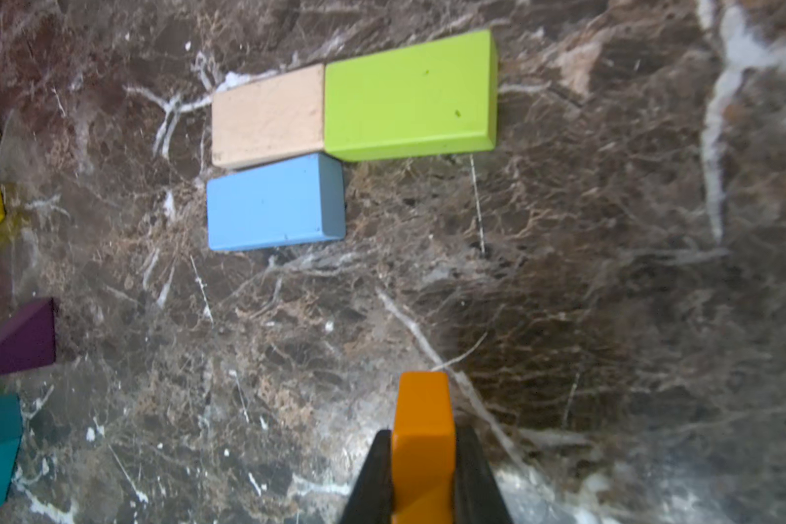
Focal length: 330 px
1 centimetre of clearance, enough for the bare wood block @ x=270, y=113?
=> No
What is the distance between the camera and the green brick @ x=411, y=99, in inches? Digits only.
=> 4.2
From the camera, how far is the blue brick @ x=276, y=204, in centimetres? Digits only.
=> 12.8
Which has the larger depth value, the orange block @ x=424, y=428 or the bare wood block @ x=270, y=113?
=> bare wood block
